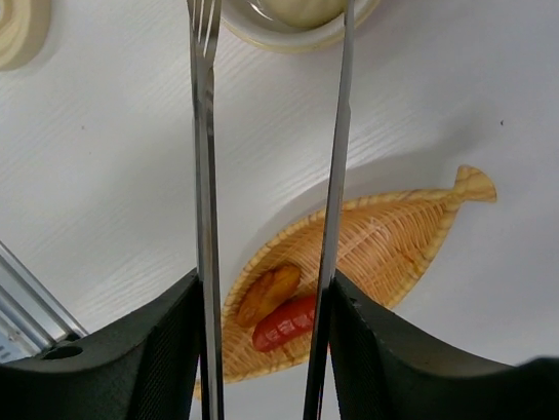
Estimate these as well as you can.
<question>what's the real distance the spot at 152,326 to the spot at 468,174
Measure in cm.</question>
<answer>21.9 centimetres</answer>
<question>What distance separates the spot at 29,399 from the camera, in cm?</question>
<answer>4.3 centimetres</answer>
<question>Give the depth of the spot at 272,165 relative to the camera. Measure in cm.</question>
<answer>31.3 centimetres</answer>
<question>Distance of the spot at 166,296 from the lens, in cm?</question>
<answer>10.9 centimetres</answer>
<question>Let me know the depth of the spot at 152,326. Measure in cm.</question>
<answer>8.7 centimetres</answer>
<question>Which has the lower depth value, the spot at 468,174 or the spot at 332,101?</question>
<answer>the spot at 468,174</answer>
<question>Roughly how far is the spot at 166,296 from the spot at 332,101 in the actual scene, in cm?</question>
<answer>21.7 centimetres</answer>
